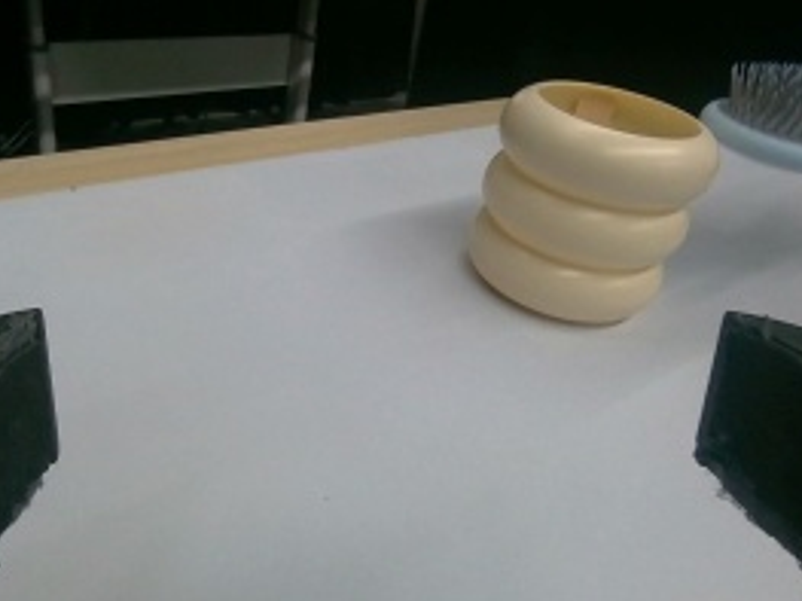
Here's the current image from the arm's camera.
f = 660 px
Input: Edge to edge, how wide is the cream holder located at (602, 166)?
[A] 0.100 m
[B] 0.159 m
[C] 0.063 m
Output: A
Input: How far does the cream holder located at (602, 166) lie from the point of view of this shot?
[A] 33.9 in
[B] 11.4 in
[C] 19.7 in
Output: B
